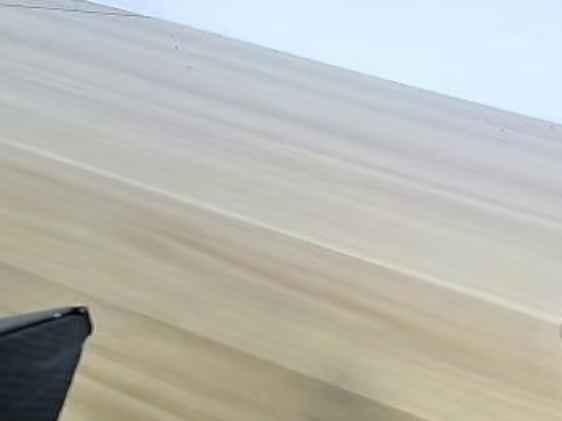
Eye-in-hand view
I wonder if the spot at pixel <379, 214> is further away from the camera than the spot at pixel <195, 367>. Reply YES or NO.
YES
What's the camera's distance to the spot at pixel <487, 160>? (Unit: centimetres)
40.0 centimetres
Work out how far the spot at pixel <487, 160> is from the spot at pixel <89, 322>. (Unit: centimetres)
37.1 centimetres
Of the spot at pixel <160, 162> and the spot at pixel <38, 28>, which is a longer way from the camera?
the spot at pixel <38, 28>
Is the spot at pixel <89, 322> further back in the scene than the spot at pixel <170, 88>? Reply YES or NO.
NO
